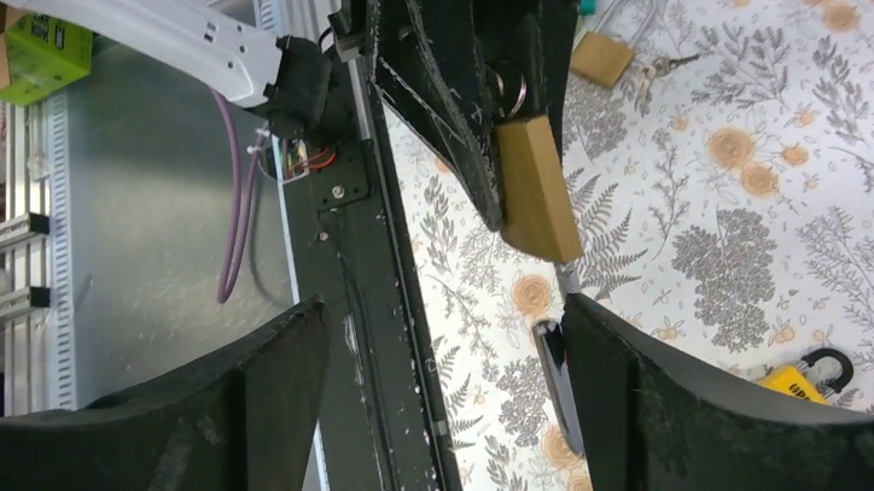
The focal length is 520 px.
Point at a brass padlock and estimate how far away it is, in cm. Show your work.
Pixel: (602, 56)
Edge pixels: (597, 22), (634, 46)
Span in pixels = sqrt((634 - 597)^2 + (46 - 22)^2) = 44 px
Real span ≈ 4.8 cm
Distance = focal length * real span / span in pixels = 520 * 4.8 / 44 = 56.7 cm
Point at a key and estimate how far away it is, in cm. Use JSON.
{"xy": [666, 65], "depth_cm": 53.3}
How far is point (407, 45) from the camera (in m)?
0.186
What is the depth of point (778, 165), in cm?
48.6
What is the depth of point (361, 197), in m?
0.597
